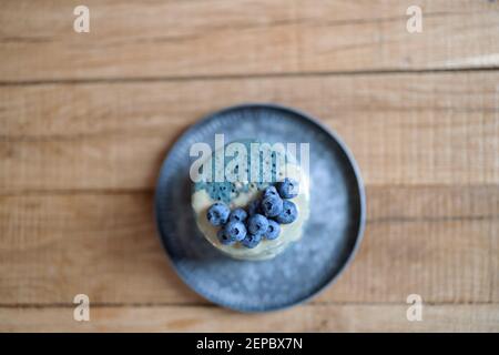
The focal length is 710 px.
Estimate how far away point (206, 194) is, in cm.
44.9
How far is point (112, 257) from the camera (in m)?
0.521
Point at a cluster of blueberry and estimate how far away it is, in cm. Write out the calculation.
Location: (256, 216)
Edge pixels: (217, 233), (297, 193)
Apparent size = sqrt((297 - 217)**2 + (233 - 193)**2) = 89 px
True size ~ 5.4 cm
Depth = focal length * true size / apparent size = 710 * 5.4 / 89 = 43.1 cm
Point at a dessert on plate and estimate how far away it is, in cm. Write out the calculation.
Location: (251, 200)
Edge pixels: (225, 145), (276, 254)
Apparent size = sqrt((276 - 225)**2 + (254 - 145)**2) = 120 px
True size ~ 7.5 cm
Depth = focal length * true size / apparent size = 710 * 7.5 / 120 = 44.4 cm
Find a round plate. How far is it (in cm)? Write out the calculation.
Location: (302, 255)
Edge pixels: (173, 264), (355, 164)
Apparent size = sqrt((355 - 173)**2 + (264 - 164)**2) = 208 px
True size ~ 14.7 cm
Depth = focal length * true size / apparent size = 710 * 14.7 / 208 = 50.2 cm
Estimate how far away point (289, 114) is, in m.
0.502
